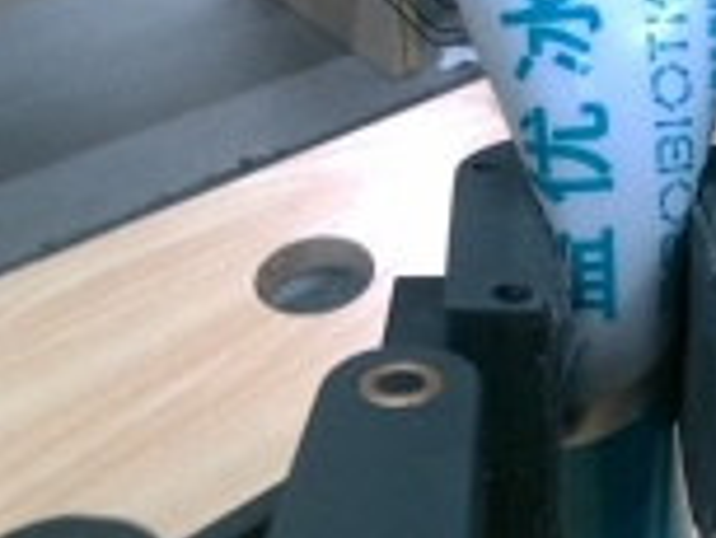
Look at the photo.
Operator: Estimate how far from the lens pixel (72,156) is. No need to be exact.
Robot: 168cm
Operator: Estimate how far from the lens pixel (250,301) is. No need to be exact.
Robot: 43cm
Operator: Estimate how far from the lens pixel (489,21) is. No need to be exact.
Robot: 9cm
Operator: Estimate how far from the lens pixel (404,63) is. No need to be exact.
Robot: 172cm
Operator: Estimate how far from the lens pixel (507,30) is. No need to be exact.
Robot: 8cm
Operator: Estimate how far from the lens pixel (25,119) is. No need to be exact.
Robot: 178cm
